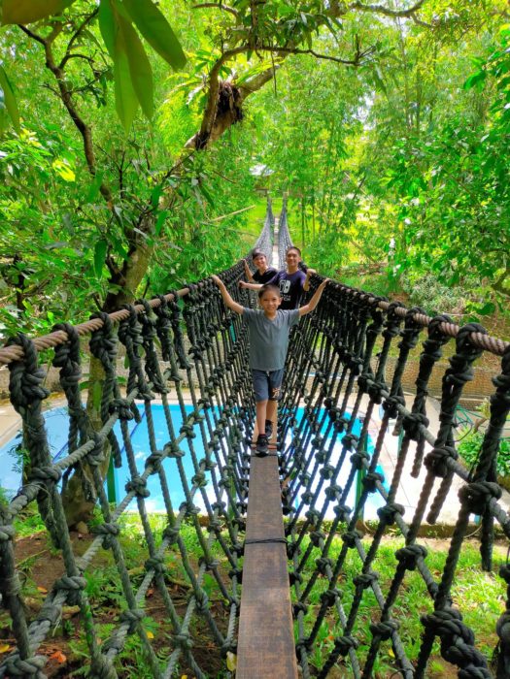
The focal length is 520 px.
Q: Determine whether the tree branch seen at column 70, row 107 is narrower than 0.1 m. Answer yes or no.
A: yes
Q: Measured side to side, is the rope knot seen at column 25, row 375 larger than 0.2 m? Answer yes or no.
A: no
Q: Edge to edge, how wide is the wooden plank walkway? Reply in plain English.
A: roughly 0.18 m
